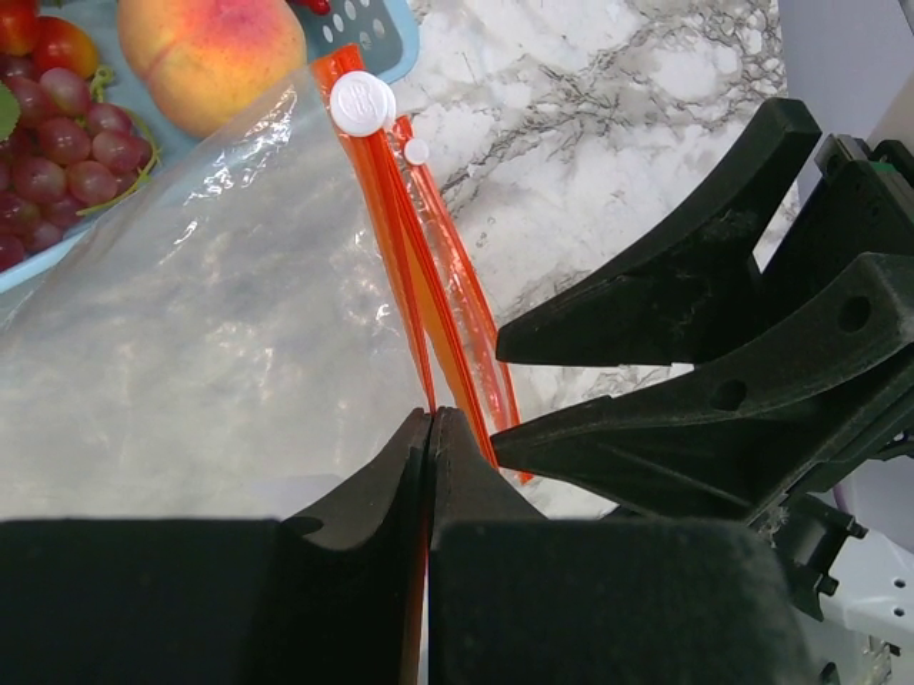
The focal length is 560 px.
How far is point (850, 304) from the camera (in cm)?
11.6
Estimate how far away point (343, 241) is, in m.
0.339
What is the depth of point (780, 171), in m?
0.157
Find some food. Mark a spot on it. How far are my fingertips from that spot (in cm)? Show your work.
Where the fingertips would meet: at (435, 419), depth ≈ 14.9 cm
Food: at (204, 56), depth ≈ 22.7 cm
Ahead = object depth − fingertip depth = 22.7 − 14.9 = 7.8 cm
Right of the fingertips ≈ -9.8 cm
Down from the fingertips ≈ -13.9 cm
Total distance = √(ahead² + right² + down²) = √(7.8² + (-9.8)² + (-13.9)²) = 18.7 cm
